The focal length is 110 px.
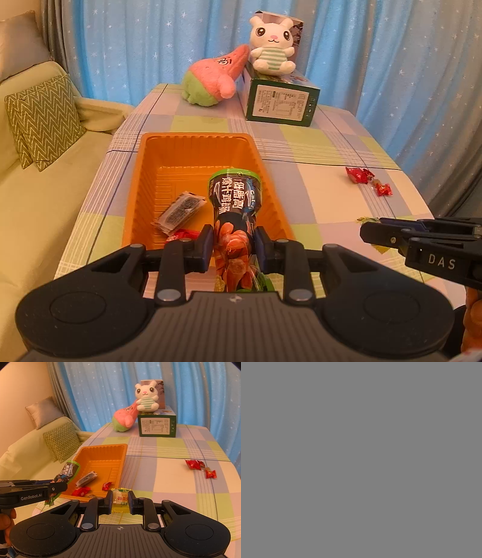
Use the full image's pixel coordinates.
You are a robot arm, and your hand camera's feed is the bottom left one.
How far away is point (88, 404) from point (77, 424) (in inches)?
15.50

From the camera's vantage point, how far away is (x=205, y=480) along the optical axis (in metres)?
0.318

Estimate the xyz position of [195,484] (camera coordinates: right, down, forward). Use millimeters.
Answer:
(260, 60, 320)

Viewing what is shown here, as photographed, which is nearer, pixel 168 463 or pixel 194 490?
pixel 194 490

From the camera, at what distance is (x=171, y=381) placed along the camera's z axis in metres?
0.529

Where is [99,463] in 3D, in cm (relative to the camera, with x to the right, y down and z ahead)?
(-9.2, -1.2, 49.4)

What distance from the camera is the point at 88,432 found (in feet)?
4.261

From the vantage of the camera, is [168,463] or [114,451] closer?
[168,463]

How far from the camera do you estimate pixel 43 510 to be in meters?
0.339

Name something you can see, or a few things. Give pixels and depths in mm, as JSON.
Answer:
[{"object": "small yellow-green wrapped candy", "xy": [120, 498], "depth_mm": 129}, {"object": "checked worktop", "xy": [173, 467], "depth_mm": 397}]

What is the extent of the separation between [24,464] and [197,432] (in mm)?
1629

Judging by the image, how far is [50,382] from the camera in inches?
42.78

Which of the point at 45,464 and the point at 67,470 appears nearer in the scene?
the point at 67,470

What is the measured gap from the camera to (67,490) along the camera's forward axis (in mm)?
367

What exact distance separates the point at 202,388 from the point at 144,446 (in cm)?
61.7

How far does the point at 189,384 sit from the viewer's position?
54.3cm

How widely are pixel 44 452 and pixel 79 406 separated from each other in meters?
0.711

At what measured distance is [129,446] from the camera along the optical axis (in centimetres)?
55.3
